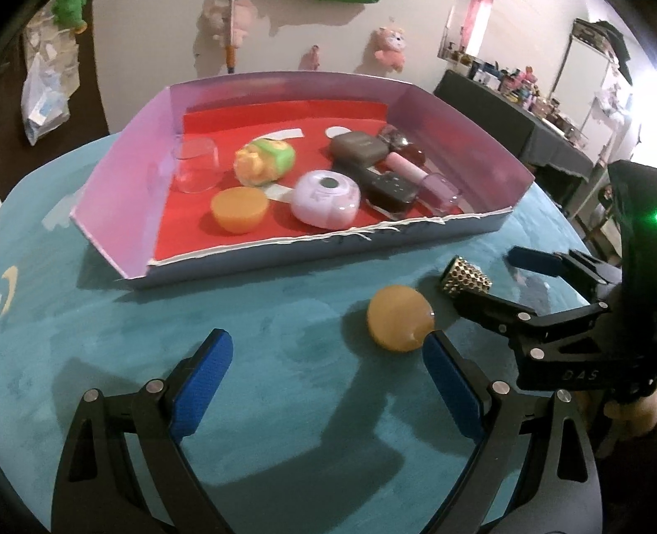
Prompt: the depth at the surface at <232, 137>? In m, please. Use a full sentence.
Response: In camera coordinates, the surface at <232, 137> has a depth of 0.237 m.

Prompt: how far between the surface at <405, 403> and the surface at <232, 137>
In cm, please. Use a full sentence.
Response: As the crow flies, the surface at <405, 403> to the surface at <232, 137> is 28.2 cm.

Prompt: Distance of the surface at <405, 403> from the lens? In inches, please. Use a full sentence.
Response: The distance between the lens and the surface at <405, 403> is 4.6 in.

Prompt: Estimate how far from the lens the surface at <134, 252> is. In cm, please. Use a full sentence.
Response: The surface at <134, 252> has a depth from the camera of 12.7 cm.

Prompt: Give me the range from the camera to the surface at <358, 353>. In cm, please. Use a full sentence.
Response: The z-distance from the camera to the surface at <358, 353> is 13.0 cm.

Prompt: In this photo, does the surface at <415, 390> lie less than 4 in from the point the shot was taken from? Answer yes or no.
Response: No

